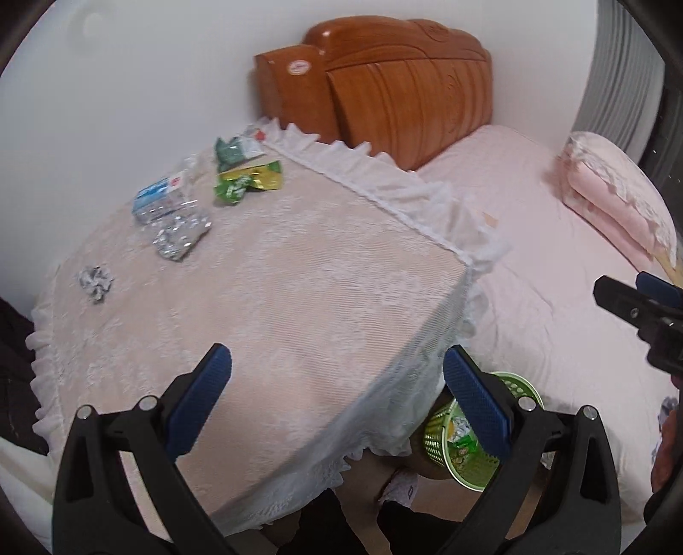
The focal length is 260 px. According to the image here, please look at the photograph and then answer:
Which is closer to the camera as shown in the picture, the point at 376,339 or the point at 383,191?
the point at 376,339

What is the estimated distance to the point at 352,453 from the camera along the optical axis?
0.64 meters

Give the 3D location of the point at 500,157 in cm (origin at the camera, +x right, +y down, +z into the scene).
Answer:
(78.7, -57.7, 98.1)

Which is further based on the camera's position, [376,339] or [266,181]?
[266,181]

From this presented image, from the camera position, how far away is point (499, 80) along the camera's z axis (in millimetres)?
1017

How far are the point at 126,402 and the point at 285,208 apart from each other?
0.33 meters

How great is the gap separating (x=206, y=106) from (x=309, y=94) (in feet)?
0.77

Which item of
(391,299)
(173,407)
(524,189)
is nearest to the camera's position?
(173,407)

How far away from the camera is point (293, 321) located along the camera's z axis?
0.823ft

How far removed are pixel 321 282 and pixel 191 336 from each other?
6.07 inches

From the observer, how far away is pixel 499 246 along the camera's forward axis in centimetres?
27.6

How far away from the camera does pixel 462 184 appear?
84.5 cm

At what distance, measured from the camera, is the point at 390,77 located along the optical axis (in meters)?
0.58

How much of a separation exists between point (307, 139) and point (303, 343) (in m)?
0.40

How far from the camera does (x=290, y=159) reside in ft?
1.41

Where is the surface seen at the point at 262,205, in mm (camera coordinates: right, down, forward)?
(-107, -105, 361)

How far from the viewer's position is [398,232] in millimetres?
306

